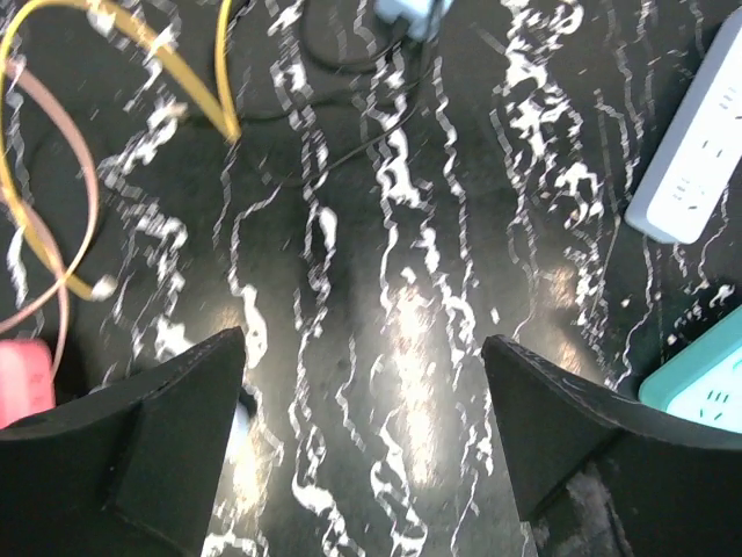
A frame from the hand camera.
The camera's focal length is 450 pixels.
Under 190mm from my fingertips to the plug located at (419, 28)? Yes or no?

no

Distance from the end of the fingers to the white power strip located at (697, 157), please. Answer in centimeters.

about 29.3cm

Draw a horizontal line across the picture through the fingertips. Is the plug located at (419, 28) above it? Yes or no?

yes

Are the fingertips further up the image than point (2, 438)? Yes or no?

yes

